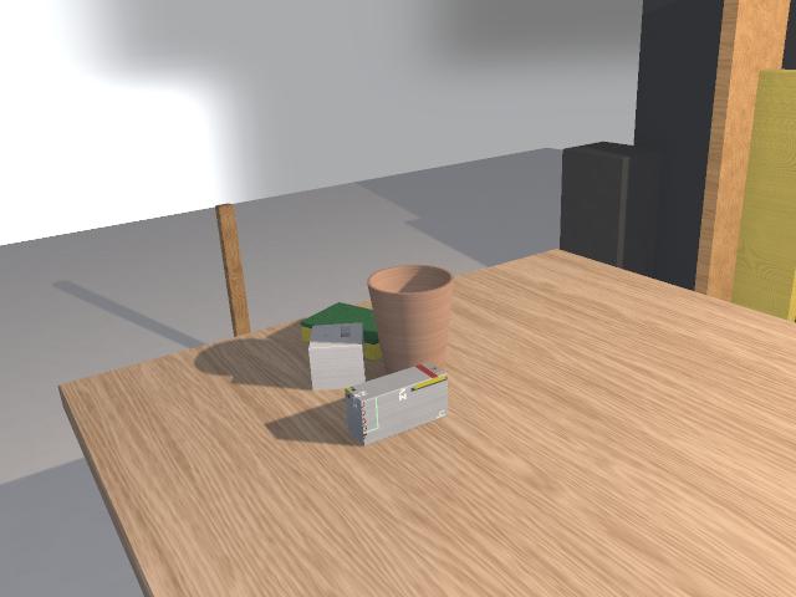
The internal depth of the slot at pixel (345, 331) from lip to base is 0.3 in.
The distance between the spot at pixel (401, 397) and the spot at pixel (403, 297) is 4.1 in.
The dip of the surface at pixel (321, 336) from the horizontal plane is 0 degrees.
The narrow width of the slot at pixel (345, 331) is 0.4 in.
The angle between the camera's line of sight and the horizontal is 21 degrees.
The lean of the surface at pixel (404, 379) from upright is 89 degrees.
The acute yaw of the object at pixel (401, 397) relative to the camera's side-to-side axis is 31 degrees.
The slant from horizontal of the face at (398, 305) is 83 degrees.
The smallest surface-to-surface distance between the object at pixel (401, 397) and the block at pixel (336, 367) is 2.7 in.
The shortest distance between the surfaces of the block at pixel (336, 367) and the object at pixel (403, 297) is 0.7 in.
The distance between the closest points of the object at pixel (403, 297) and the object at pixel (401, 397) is 1.2 in.
